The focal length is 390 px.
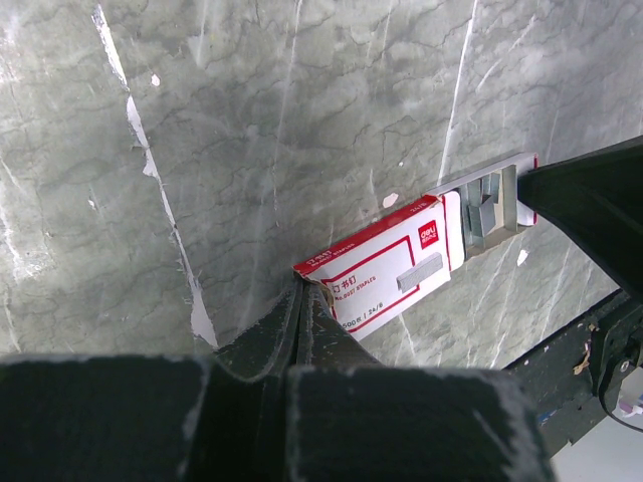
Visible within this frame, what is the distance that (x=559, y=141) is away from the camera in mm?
210

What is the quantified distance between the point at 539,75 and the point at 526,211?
66mm

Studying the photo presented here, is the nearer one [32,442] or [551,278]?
[32,442]

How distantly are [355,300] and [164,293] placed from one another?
70 millimetres

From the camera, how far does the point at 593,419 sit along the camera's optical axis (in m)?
0.329

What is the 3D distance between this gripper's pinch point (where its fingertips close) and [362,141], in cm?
6.1

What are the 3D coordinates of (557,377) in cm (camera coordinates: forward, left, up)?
(28.1, -17.1, -9.6)

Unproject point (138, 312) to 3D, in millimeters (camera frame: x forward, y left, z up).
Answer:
(126, 59, -22)

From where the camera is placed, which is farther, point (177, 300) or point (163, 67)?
point (177, 300)

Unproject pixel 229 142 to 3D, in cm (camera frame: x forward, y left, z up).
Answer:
(12.6, 2.9, 3.2)

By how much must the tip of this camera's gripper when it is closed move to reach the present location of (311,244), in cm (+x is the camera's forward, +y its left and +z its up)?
(0.2, -0.3, 1.7)

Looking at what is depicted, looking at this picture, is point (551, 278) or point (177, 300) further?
point (551, 278)

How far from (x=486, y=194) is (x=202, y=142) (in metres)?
0.133

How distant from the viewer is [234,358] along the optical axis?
0.253ft

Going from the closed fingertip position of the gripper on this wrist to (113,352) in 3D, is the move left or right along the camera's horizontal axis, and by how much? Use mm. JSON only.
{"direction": "left", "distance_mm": 61}

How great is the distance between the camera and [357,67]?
5.52 inches

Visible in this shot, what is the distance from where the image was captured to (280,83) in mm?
129

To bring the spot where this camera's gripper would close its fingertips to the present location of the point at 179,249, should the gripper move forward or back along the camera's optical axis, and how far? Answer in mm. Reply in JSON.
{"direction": "back", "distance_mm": 22}

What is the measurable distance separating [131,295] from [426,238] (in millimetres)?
114

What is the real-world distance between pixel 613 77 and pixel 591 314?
0.531 ft

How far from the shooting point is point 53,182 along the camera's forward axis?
0.105 metres

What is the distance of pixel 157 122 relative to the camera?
4.49 inches

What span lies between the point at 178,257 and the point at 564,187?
164 mm

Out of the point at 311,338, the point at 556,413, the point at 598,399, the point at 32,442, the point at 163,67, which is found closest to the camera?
the point at 32,442

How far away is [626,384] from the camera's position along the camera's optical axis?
1.128 ft

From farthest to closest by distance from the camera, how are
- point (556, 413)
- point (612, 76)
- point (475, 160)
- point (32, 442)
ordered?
point (556, 413)
point (612, 76)
point (475, 160)
point (32, 442)

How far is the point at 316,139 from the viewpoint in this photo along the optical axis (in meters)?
0.140
